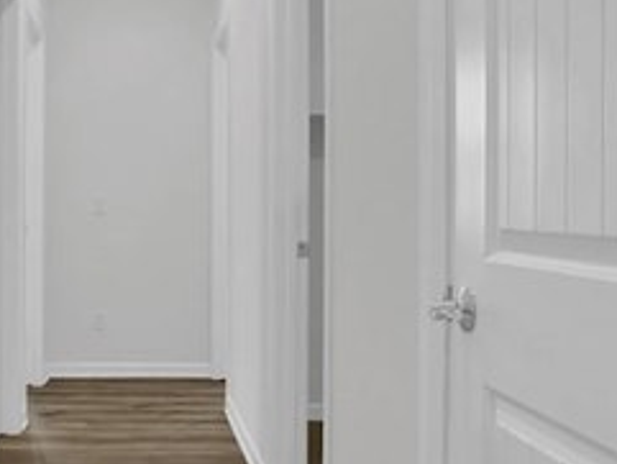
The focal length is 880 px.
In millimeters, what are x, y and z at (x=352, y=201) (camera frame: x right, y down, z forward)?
(89, -73, 2093)

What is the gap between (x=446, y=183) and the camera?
1.47 m

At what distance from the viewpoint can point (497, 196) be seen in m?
1.30

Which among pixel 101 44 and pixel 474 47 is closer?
pixel 474 47

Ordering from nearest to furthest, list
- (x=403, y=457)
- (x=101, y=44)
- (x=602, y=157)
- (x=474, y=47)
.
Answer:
(x=602, y=157), (x=474, y=47), (x=403, y=457), (x=101, y=44)

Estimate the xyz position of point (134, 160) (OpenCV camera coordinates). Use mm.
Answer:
(-1057, -433, 5275)

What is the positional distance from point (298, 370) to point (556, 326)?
2275mm

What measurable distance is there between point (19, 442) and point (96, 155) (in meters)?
1.94

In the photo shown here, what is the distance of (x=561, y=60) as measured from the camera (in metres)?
1.11

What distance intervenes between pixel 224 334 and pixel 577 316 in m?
4.16

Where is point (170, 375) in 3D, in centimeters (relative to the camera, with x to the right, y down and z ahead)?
(-85, 87, 538)

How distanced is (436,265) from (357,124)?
590 millimetres

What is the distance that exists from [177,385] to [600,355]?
434 centimetres

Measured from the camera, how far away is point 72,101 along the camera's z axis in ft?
16.9

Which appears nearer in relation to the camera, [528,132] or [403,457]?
[528,132]

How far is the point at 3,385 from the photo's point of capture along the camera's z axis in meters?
3.90

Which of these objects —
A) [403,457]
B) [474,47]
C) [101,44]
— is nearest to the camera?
[474,47]

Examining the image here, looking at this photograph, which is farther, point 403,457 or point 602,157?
point 403,457

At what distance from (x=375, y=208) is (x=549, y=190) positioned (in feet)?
2.47

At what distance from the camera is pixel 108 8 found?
5185 mm

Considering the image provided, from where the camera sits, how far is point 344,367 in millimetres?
2209

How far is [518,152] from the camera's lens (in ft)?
4.04

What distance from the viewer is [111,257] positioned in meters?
5.27
